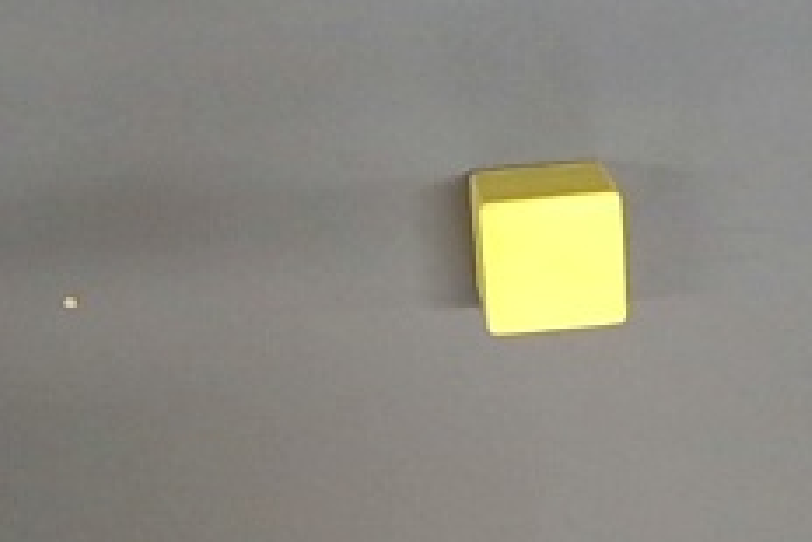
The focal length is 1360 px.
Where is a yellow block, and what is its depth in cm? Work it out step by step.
Pixel: (544, 222)
Opposite edges: (478, 253), (625, 241)
Apparent size = √((625 − 478)² + (253 − 241)²) = 147 px
True size ≈ 5.1 cm
Depth = focal length × true size ÷ apparent size = 1360 × 5.1 ÷ 147 = 47.2 cm
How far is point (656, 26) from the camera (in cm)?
50.3
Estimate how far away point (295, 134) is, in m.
0.51
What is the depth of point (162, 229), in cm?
51.8
